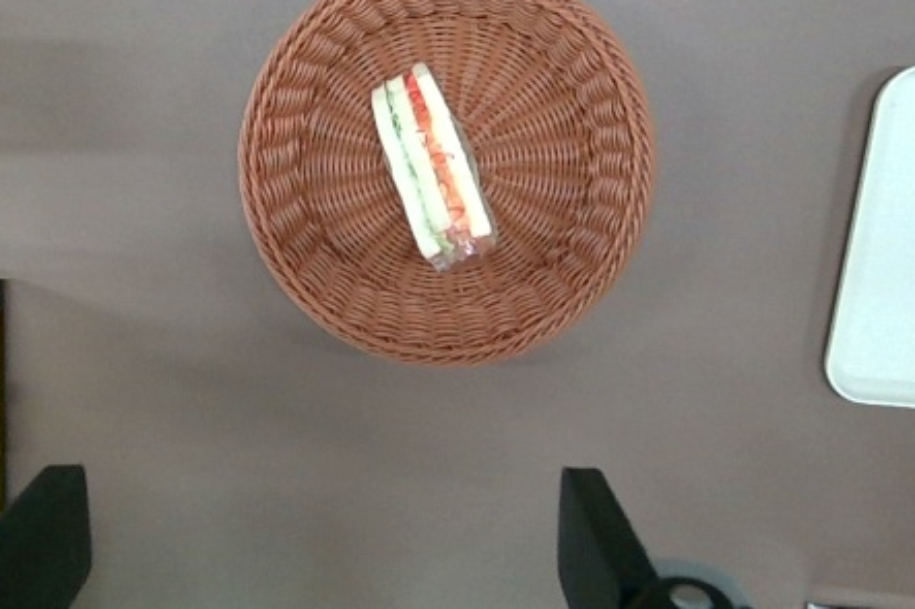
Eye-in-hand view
What is the vertical displacement of the sandwich at (434, 166) from the gripper axis in the gripper's own frame, in millimeters? A rough figure will do. Up: 29 millimeters
Left or right: which way must the jaws travel to line up with the sandwich at (434, 166)? Right
